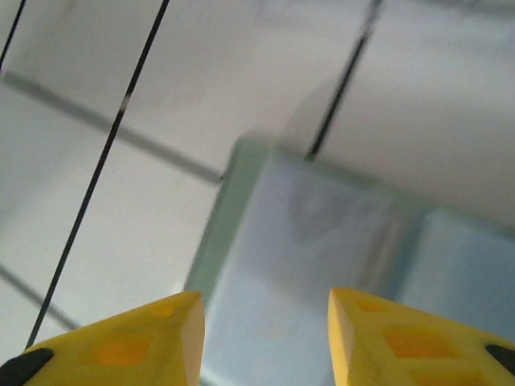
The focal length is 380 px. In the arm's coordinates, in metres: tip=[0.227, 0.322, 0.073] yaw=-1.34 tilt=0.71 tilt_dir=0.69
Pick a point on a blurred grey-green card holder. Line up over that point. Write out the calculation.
Blurred grey-green card holder: at (332, 254)
Where the gripper would land: (311, 283)
Offset right in the image: about 0.009 m
Offset up in the image: about 0.011 m
Image right, in the arm's axes = (cos(yaw), sin(yaw)) = (cos(-1.34), sin(-1.34)) = (0.229, -0.973)
Image up, in the arm's axes = (-sin(yaw), cos(yaw)) = (0.973, 0.229)
Move = offset right * image right + offset up * image up = 0.009 * (0.229, -0.973) + 0.011 * (0.973, 0.229) = (0.013, -0.006) m
Goal = tip + move = (0.227, 0.322) + (0.013, -0.006) = (0.240, 0.316) m
Distance to move = sqrt(0.013^2 + (-0.006)^2) = 0.014 m
Already lined up (within 0.02 m)? 0.014 < 0.02, so yes
